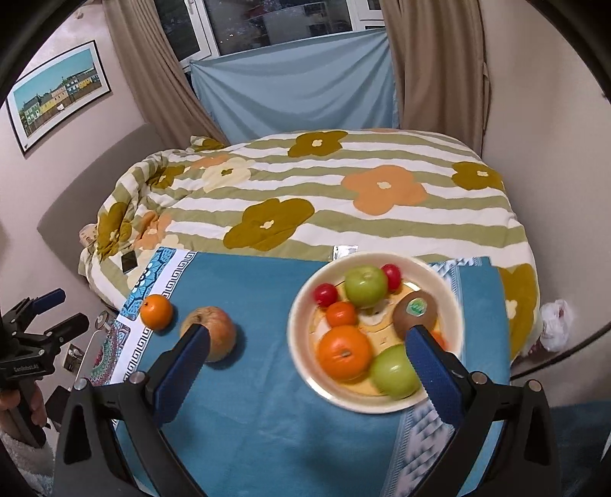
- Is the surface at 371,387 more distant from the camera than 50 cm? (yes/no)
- no
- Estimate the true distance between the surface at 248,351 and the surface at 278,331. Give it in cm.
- 4.9 cm
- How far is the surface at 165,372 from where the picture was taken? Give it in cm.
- 6.6 cm
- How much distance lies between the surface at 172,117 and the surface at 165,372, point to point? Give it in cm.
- 189.3 cm
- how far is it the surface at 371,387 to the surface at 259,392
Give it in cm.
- 13.1 cm
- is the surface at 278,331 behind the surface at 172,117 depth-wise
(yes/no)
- no
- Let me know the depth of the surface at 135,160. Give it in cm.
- 115.0 cm
